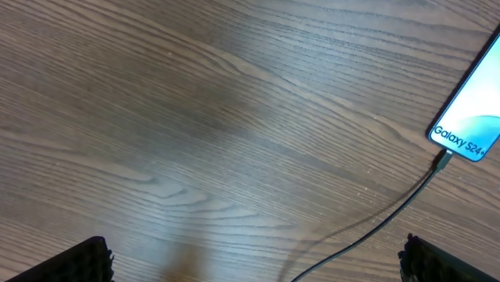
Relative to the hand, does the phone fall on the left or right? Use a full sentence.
Measured against the claw, the phone lies right.
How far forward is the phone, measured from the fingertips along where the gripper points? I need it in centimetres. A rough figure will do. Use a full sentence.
Moving straight along its axis, the tool tip reaches the level of the phone after 23 cm.
